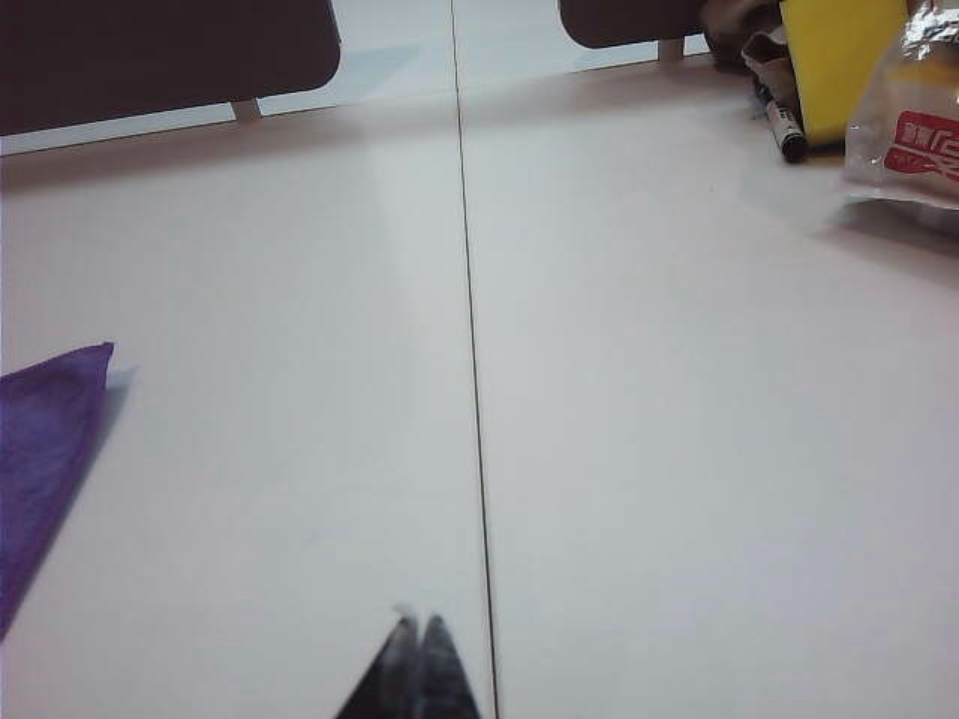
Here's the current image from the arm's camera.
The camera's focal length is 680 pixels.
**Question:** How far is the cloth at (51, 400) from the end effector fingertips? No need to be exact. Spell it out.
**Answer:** thirty-two centimetres

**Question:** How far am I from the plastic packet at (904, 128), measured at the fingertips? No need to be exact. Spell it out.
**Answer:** thirty-six centimetres

